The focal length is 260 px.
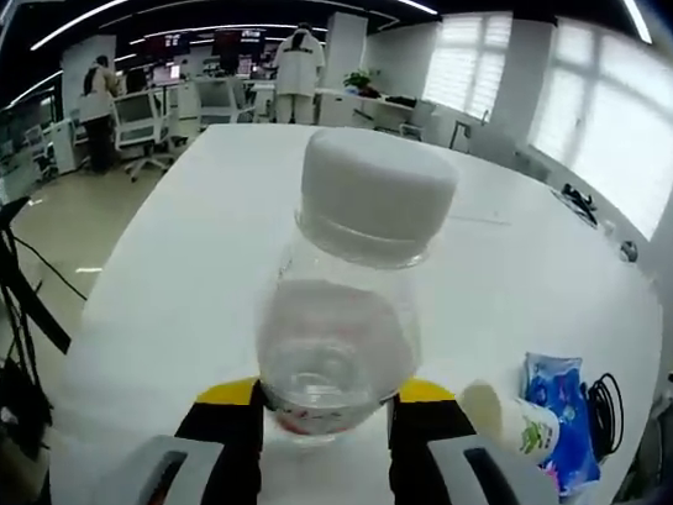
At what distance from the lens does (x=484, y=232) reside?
43.5cm

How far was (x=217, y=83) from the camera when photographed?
1.825 m

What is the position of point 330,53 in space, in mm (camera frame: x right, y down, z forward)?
(-78, -4358, 4514)

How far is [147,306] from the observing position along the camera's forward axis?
0.200 metres

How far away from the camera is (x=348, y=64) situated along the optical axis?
15.689 ft

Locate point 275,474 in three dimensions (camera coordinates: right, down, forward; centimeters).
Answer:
(-3.8, 14.3, 12.0)

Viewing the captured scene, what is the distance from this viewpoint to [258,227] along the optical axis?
0.323 m

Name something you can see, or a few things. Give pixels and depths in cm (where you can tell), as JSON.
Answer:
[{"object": "clear plastic bottle", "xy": [340, 329]}, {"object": "white cap", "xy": [374, 199]}, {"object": "white counter", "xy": [205, 254], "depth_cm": 26.9}]

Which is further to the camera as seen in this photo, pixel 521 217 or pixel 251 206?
pixel 521 217

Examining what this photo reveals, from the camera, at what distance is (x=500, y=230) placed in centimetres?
46.3

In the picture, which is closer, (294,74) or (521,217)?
(521,217)

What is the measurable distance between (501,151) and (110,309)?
2.192 metres

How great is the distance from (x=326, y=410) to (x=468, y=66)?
175.41 inches

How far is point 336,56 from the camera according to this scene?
4587 millimetres

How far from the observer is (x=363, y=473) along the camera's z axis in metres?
0.129

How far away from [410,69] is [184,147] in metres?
4.367

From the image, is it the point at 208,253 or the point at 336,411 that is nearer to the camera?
the point at 336,411

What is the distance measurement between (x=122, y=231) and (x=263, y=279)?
183.9 cm
